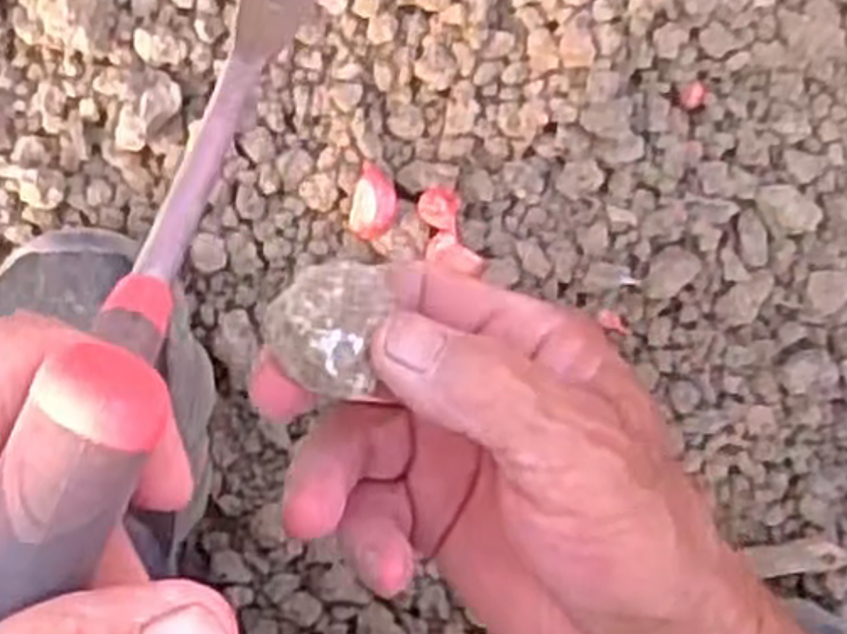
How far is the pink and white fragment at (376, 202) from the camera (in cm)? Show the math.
Edges: (383, 168), (360, 239)
Real size ~ 3.0 cm
Apparent size = sqrt((383 - 360)**2 + (239 - 168)**2) = 75 px
Focal length ~ 1180 px
Depth = focal length * real size / apparent size = 1180 * 3.0 / 75 = 47.2 cm
